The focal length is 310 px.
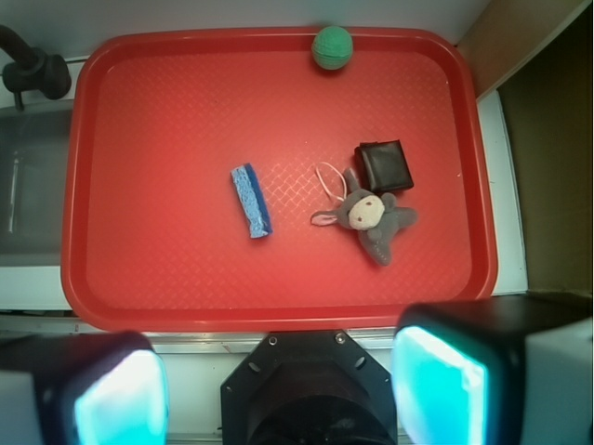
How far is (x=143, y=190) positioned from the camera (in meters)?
0.29

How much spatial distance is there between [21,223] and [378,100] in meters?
0.39

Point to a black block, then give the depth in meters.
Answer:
(386, 166), 0.279 meters

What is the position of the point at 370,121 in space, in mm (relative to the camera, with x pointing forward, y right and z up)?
(312, 74, 102)

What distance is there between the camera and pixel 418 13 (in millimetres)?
297

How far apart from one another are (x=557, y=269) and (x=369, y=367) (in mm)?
199

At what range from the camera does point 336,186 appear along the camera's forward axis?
0.30 metres

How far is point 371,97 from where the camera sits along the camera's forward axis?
31.5cm

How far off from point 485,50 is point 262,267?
0.990 feet

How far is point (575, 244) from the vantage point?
0.26 metres

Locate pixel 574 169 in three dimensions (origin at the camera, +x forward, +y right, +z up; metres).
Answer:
(0.249, 0.238, 0.045)

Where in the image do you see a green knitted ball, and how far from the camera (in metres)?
(332, 47), 0.292 metres

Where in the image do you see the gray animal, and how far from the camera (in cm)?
(372, 214), 26.2 cm

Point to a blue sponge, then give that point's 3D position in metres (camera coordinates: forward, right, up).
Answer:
(250, 201), at (0.271, -0.041, 0.019)

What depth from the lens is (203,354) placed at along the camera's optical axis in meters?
0.28

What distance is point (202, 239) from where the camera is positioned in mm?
289

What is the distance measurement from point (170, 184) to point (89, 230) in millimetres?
91

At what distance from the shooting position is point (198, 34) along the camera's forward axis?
300mm
